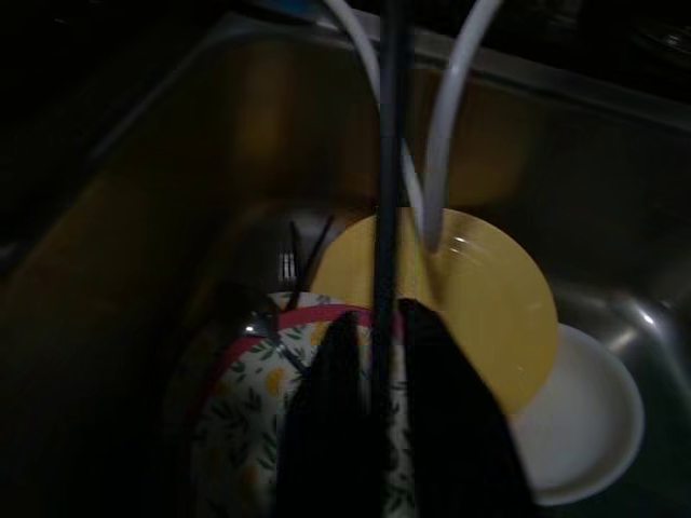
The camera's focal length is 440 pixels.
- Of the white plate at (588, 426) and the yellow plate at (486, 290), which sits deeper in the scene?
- the yellow plate
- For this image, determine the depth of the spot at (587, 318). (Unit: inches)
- ~16.6 in
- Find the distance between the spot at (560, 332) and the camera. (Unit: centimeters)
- ~35.6 cm
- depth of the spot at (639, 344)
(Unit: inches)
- ~16.2 in
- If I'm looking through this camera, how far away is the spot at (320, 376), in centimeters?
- ~8.1 cm
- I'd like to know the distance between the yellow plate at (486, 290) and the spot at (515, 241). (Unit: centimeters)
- ~8.2 cm
